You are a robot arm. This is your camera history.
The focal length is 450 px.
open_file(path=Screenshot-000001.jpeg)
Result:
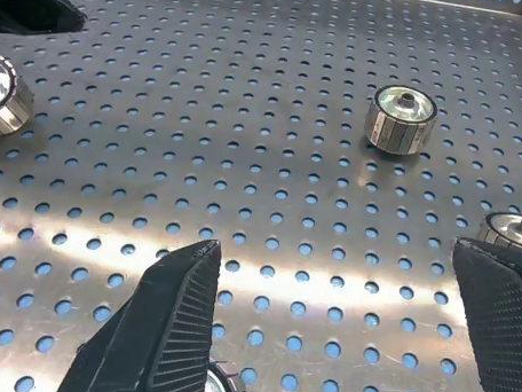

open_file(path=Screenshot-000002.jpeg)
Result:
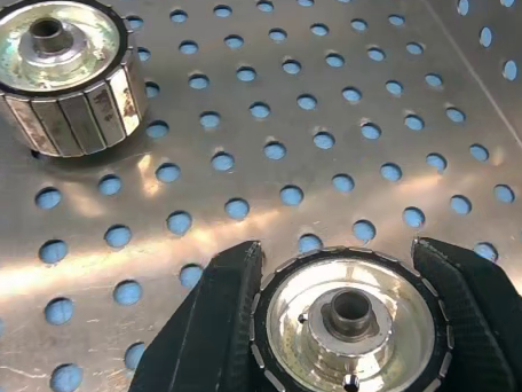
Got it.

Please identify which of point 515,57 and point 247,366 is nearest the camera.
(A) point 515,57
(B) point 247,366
B
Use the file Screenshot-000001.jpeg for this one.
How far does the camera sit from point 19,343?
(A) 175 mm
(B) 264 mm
A
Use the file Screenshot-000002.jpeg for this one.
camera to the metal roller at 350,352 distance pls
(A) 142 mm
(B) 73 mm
B
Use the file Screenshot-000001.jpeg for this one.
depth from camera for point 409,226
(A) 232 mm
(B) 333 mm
A
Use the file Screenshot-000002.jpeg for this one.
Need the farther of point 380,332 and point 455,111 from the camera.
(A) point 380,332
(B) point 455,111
B
